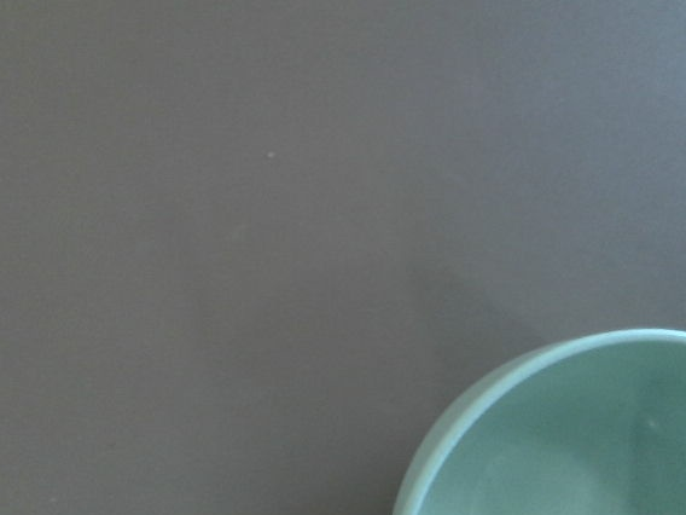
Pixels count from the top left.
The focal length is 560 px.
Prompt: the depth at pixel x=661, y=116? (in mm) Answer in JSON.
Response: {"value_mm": 229}

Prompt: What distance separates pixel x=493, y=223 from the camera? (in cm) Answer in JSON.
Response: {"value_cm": 22.0}

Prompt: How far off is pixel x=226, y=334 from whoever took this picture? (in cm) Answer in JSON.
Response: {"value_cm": 20.8}

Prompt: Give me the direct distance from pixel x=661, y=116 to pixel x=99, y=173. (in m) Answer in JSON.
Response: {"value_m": 0.221}

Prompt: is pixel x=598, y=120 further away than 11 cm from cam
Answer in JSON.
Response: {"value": true}

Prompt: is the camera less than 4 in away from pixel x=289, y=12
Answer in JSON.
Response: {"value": false}

